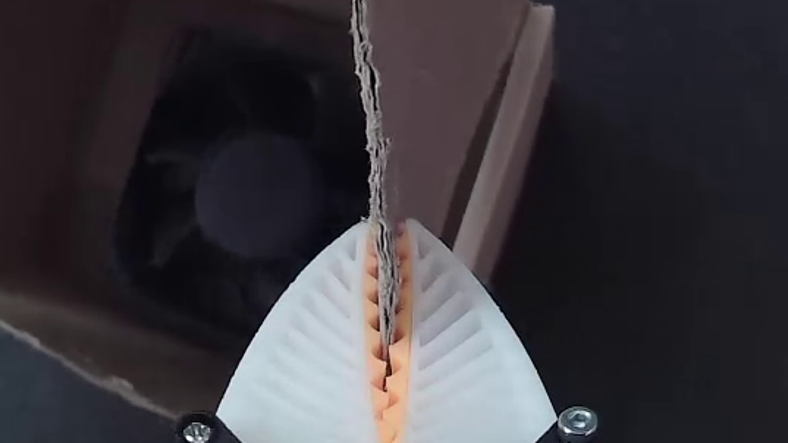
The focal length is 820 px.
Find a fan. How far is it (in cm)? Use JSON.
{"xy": [248, 176], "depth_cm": 24.6}
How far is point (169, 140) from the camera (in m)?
0.27
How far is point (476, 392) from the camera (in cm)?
10.9
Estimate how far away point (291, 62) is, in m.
0.27
